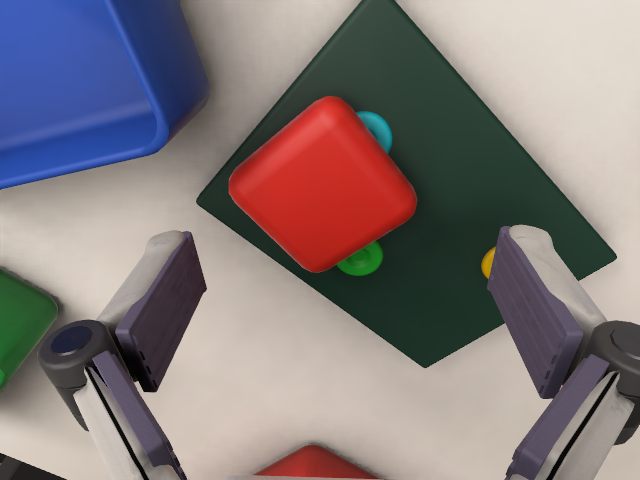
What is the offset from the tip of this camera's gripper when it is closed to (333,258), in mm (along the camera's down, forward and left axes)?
(1, 14, 3)

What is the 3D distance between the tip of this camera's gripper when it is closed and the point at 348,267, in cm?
3.7

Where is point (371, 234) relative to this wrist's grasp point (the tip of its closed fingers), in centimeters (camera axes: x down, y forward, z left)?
(-0.8, 0.7, -1.1)

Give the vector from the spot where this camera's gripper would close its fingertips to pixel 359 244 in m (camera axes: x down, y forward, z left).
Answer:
(-0.004, 0.011, -0.007)

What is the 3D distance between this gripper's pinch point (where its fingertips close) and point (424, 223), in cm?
4.3

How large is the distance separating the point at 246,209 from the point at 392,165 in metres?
0.052

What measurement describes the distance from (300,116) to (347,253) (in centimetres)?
5.1

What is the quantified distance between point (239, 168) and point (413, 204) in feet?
0.198

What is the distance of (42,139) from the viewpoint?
0.156 metres

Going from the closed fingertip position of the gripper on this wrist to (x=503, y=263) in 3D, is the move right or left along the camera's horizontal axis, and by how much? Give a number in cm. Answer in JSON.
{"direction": "right", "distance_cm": 4.7}

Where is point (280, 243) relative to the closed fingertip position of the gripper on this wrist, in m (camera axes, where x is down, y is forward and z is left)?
(-0.005, 0.013, 0.022)

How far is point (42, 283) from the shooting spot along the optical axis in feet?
0.681

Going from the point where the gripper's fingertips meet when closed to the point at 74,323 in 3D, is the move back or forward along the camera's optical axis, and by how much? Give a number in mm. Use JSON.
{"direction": "back", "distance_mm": 38}

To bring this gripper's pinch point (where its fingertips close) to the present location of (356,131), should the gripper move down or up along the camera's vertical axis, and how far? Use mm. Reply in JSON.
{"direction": "up", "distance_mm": 39}

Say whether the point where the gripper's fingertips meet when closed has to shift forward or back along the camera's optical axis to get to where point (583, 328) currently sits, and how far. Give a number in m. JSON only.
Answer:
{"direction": "back", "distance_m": 0.042}

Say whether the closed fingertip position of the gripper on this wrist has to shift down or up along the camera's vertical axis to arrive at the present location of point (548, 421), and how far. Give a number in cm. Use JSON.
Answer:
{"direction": "down", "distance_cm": 2.6}

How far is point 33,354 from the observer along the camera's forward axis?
0.240 meters

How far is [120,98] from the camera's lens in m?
0.149

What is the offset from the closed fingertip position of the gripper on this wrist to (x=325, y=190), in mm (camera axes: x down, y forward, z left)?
(-22, -2, 6)

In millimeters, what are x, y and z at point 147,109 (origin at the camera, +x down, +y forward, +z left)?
(-47, 149, 63)
